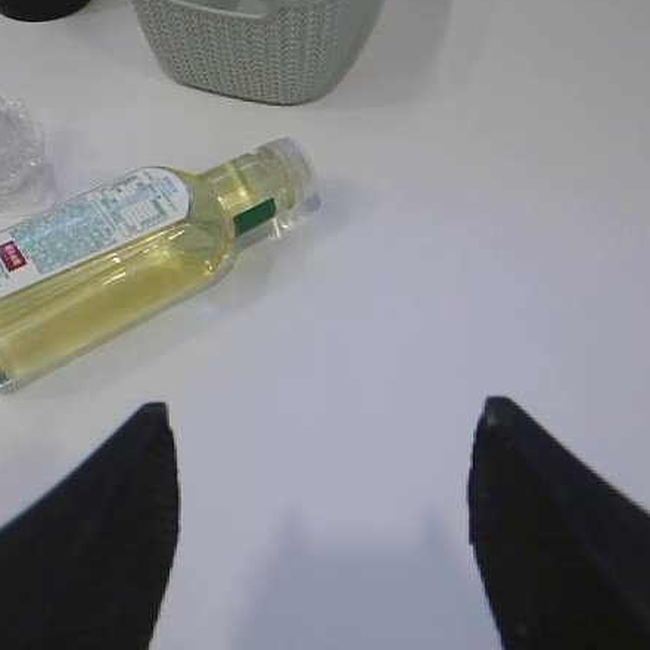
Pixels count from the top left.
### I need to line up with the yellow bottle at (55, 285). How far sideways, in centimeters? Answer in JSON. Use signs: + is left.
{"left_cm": 12.1}

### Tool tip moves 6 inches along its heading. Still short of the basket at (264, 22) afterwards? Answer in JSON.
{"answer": true}

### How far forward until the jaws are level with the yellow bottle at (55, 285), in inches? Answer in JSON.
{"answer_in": 8.3}

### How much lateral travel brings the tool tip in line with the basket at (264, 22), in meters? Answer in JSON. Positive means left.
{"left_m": 0.028}

